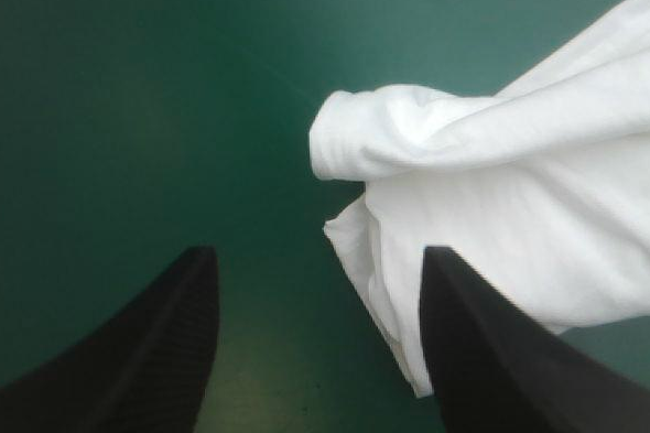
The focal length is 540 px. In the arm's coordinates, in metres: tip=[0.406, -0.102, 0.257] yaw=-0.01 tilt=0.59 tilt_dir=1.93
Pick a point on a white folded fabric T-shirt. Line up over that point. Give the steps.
White folded fabric T-shirt: pixel (520, 190)
Where the gripper would land: (393, 262)
Offset right in the picture ≈ 0.061 m
Offset up in the picture ≈ 0.033 m
Picture right, in the arm's axes = (cos(yaw), sin(yaw)) = (cos(-0.01), sin(-0.01)) = (1.000, -0.010)
Picture up, in the arm's axes = (-sin(yaw), cos(yaw)) = (0.010, 1.000)
Move = offset right * picture right + offset up * picture up = 0.061 * (1.000, -0.010) + 0.033 * (0.010, 1.000) = (0.061, 0.032) m
New position = tip + move = (0.406, -0.102) + (0.061, 0.032) = (0.467, -0.070) m
Length of the move = sqrt(0.061^2 + 0.032^2) = 0.069 m
Lined up to begin with (within 0.02 m)? 0.069 >= 0.02, so no
